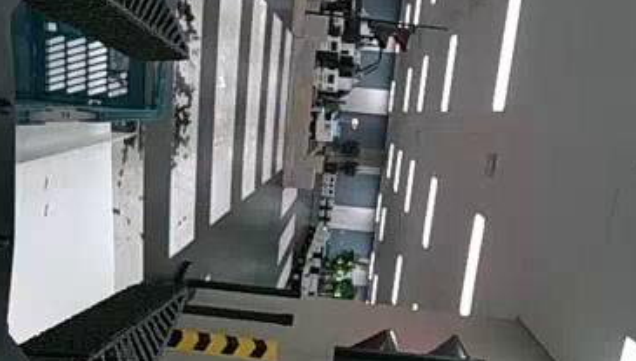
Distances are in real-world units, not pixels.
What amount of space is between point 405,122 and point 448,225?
212.47 inches

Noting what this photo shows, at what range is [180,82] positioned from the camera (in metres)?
2.459

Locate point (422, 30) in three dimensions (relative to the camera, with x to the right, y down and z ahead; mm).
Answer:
(2530, -3626, 8943)

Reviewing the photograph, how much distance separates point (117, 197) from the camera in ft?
6.380

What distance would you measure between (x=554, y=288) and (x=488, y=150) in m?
1.893

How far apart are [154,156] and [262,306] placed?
1.548 m

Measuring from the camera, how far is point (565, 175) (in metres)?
2.623

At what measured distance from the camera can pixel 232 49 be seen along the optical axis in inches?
132.85

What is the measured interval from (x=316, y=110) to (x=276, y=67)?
12.484 ft

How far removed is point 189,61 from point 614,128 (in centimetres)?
270.5

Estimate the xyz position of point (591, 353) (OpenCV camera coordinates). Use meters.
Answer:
(1.617, 1.022, 2.175)

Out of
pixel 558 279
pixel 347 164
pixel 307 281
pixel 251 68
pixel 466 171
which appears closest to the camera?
pixel 558 279

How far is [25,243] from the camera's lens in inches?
19.21

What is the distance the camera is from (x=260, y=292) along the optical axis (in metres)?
2.869

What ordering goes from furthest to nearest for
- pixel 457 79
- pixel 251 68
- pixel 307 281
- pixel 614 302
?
1. pixel 307 281
2. pixel 457 79
3. pixel 251 68
4. pixel 614 302

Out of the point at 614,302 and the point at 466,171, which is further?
the point at 466,171

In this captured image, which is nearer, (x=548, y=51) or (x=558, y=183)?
(x=558, y=183)

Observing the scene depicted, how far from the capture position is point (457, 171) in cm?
517.8

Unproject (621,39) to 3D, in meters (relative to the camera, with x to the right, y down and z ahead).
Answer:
(1.830, -0.853, 2.176)

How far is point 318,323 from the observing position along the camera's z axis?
9.284 feet

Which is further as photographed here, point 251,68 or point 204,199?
point 251,68

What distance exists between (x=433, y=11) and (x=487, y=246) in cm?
596.2

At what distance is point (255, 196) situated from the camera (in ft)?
15.699
